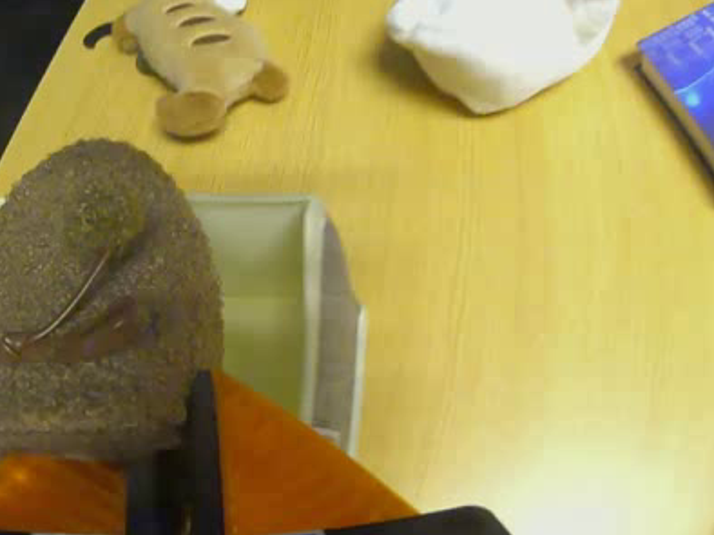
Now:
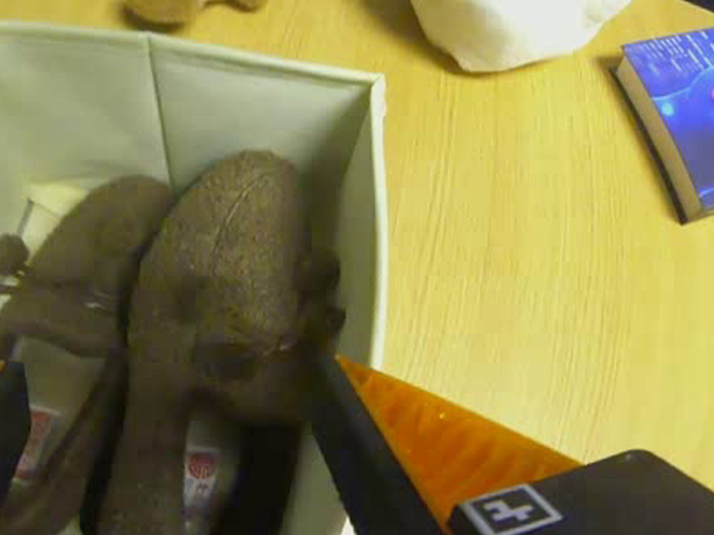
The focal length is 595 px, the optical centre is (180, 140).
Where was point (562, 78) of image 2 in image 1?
[585, 92]
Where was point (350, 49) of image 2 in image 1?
[369, 118]
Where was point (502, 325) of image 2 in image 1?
[542, 359]
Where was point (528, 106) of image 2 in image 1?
[550, 132]
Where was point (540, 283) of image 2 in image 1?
[580, 312]
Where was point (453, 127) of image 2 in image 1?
[475, 176]
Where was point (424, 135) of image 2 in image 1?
[446, 191]
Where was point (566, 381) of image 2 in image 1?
[614, 403]
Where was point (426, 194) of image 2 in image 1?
[457, 247]
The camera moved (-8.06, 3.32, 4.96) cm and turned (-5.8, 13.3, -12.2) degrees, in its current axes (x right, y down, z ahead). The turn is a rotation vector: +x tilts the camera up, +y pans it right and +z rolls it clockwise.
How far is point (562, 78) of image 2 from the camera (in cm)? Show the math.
Match in image 1: (585, 92)
Lens distortion: too large to triangulate
Estimated depth ≈ 42.3 cm
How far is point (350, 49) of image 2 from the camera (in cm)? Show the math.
Match in image 1: (369, 118)
Lens distortion: too large to triangulate
Estimated depth ≈ 44.7 cm
